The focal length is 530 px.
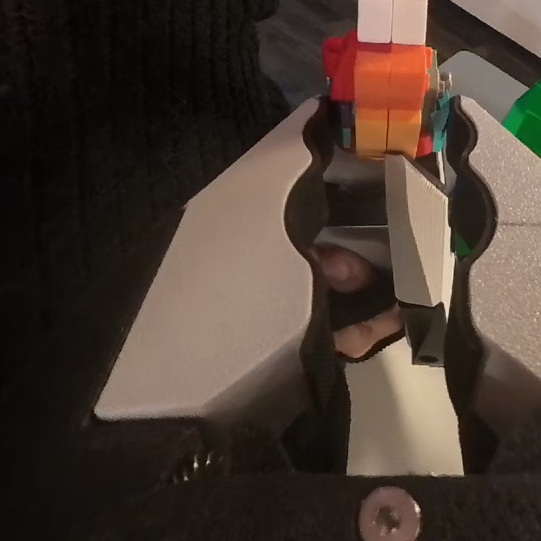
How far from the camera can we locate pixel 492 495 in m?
0.054

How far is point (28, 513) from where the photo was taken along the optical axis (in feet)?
0.225

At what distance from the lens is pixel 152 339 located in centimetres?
8.2

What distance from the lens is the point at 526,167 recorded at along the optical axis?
0.308ft

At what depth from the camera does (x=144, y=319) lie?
0.084 m

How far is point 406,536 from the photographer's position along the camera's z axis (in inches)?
2.21

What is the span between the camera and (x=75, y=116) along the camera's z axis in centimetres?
19.1
